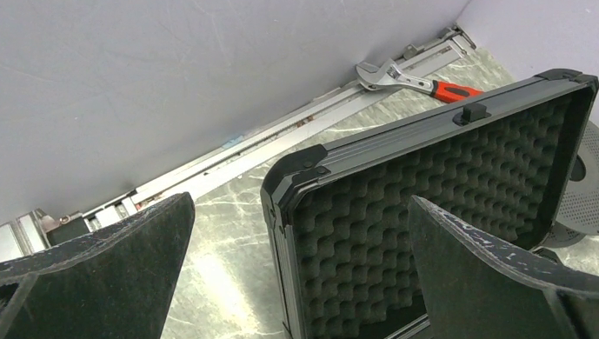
**Question:** Let me know the depth of point column 91, row 328. In centimeters, please. Digits only.
**Answer:** 8.5

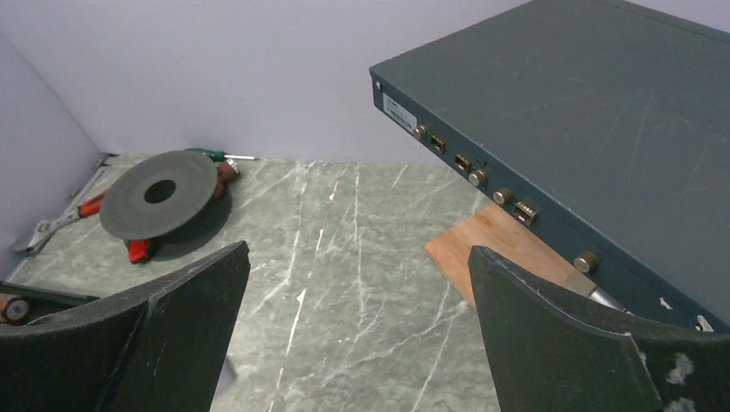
**Question:** Let me know the depth of point column 252, row 345. In centimeters, please. Digits only.
**Answer:** 52.9

